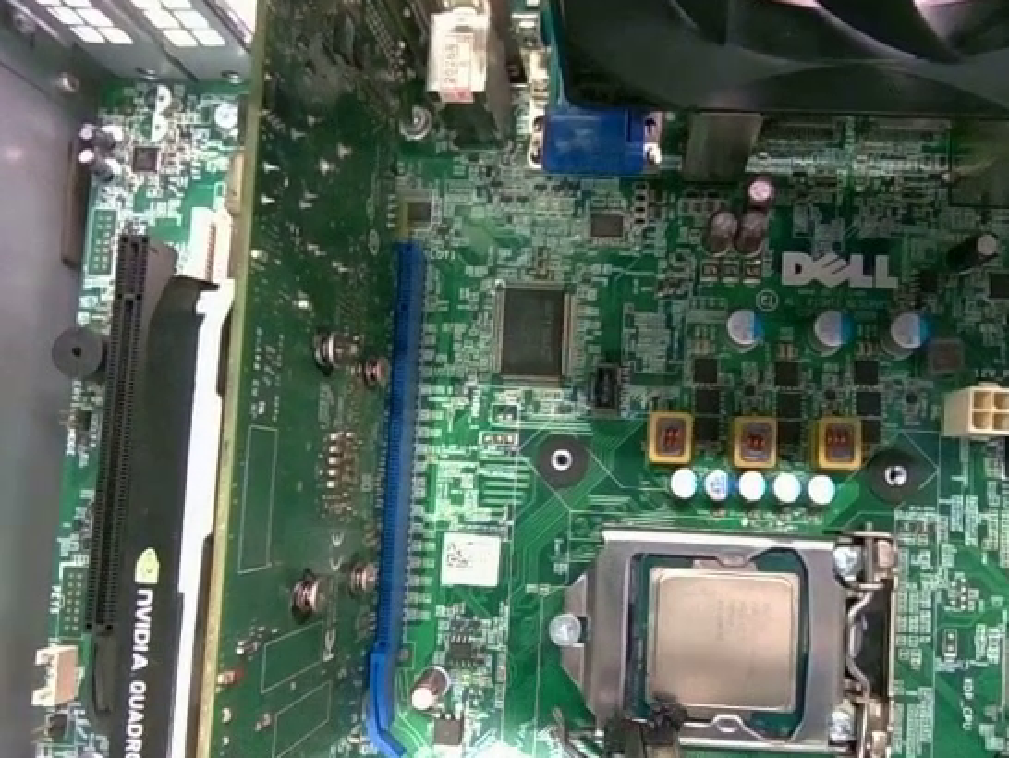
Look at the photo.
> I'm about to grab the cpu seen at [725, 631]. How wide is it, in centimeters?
Around 3.2 cm
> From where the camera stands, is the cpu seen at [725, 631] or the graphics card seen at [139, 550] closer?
The graphics card
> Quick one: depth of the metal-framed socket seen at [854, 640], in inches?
Around 6.3 in
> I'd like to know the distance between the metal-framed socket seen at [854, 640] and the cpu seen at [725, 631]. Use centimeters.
Around 2.9 cm
